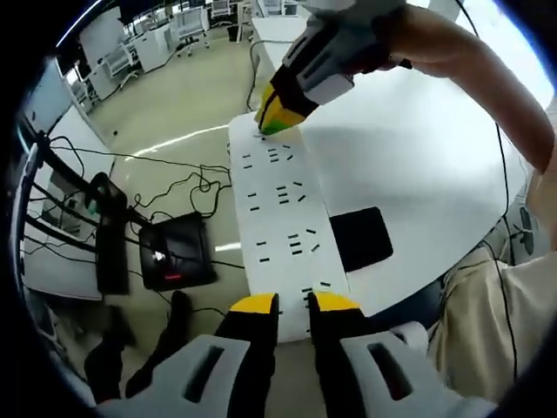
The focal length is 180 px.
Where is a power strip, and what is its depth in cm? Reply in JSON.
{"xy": [283, 213], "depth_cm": 14.6}
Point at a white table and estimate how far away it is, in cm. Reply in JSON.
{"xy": [426, 165], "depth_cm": 19.9}
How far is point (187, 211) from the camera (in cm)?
91.4
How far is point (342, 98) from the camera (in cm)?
23.3
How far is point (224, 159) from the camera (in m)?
1.046
